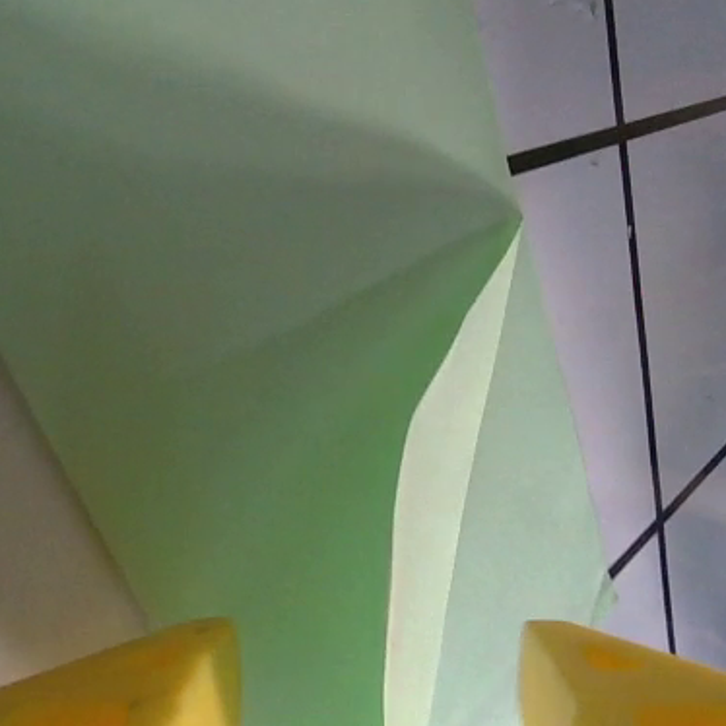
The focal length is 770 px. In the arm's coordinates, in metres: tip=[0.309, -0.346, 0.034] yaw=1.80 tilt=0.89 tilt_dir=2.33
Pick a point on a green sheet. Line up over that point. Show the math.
Green sheet: at (189, 140)
Spot straight below the gripper: (257, 609)
Error right in the image: about -0.012 m
Error up in the image: about 0.063 m
Image right, in the arm's axes = (cos(yaw), sin(yaw)) = (cos(1.80), sin(1.80)) = (-0.227, 0.974)
Image up, in the arm's axes = (-sin(yaw), cos(yaw)) = (-0.974, -0.227)
Move = error right * image right + error up * image up = -0.012 * (-0.227, 0.974) + 0.063 * (-0.974, -0.227) = (-0.059, -0.026) m
Target = tip + move = (0.309, -0.346) + (-0.059, -0.026) = (0.250, -0.372) m
Distance to move = sqrt((-0.059)^2 + (-0.026)^2) = 0.064 m
Lined up already (within 0.02 m)? 0.064 >= 0.02, so no
